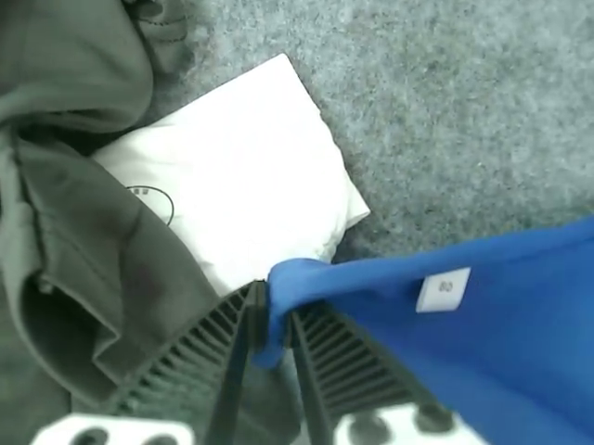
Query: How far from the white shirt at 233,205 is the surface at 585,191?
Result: Approximately 13.3cm
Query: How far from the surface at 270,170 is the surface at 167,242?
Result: Approximately 4.2cm
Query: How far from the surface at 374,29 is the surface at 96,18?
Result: Approximately 10.1cm
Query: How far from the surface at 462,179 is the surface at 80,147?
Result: Approximately 13.6cm
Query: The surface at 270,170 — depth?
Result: Approximately 14.5cm
